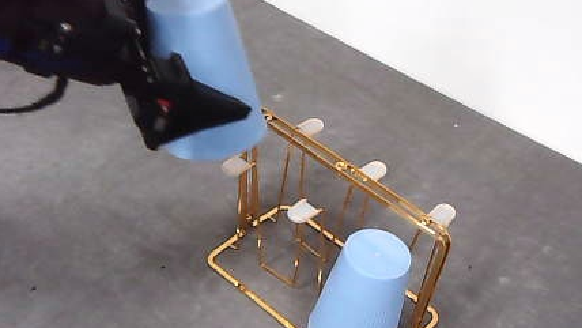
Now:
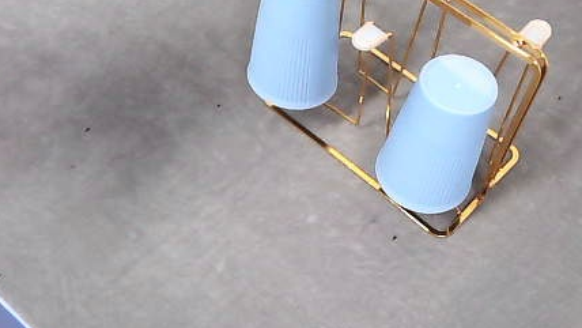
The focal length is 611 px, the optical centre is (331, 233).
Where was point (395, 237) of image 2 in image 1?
out of view
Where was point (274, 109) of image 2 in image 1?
[214, 271]
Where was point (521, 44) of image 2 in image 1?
[428, 223]
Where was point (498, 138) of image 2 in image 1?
[417, 301]
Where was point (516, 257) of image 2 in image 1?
out of view
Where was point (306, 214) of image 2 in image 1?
out of view
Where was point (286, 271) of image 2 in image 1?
out of view
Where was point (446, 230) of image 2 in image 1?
out of view
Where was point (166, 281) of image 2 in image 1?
out of view
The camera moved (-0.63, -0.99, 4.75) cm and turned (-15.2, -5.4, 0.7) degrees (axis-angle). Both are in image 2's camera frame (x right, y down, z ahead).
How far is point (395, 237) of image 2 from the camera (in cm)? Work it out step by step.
In image 1: out of view, so can't triangulate
Depth ≈ 53.3 cm
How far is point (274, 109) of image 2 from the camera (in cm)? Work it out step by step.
In image 1: (214, 271)
Lens distortion: small
Corrected for the turn = (214, 271) rotated by (15.2, 5.4, -0.7) degrees = (271, 109)
Shift in x = 271 - 274 = -3 px, too small to triangulate
Depth ≈ 58.8 cm
